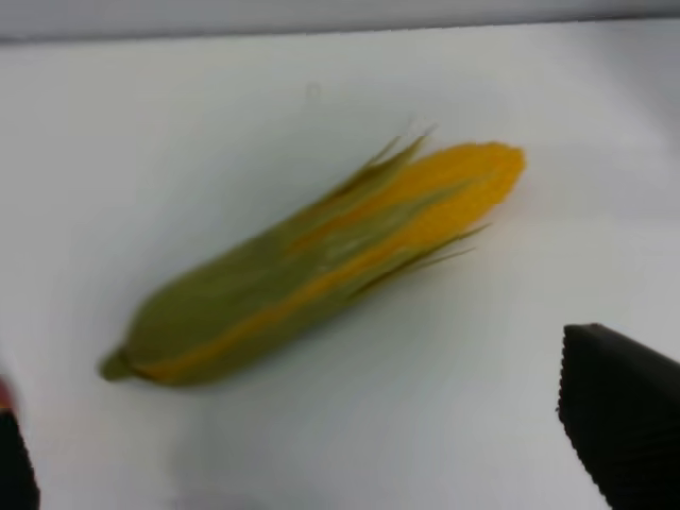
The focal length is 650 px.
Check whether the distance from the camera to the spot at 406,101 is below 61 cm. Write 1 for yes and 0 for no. 1
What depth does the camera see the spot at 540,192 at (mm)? Estimated at 305 mm.
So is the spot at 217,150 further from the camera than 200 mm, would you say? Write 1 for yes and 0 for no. 1
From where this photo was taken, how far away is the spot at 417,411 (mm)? Estimated at 286 mm.
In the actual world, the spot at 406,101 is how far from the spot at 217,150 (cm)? That's roughly 10.8 cm.
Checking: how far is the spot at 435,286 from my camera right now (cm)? It's roughly 30.2 cm from the lens.
